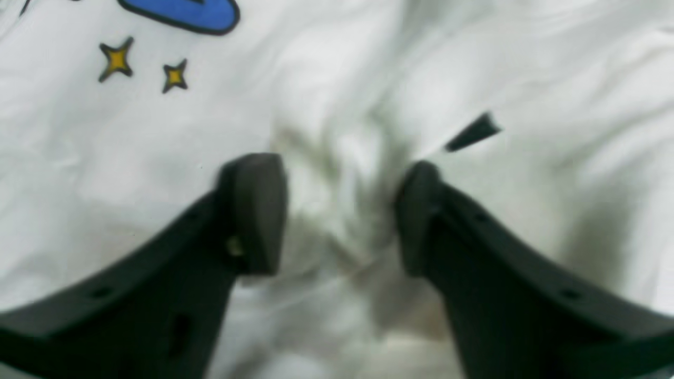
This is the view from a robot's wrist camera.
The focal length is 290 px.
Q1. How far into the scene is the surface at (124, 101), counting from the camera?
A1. Approximately 16.1 cm.

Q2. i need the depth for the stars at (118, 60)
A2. Looks like 16.4 cm.

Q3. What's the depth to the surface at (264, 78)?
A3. I'd say 13.5 cm.

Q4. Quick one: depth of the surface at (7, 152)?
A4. About 18.5 cm.

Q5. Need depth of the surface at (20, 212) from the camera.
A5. The depth is 17.7 cm.

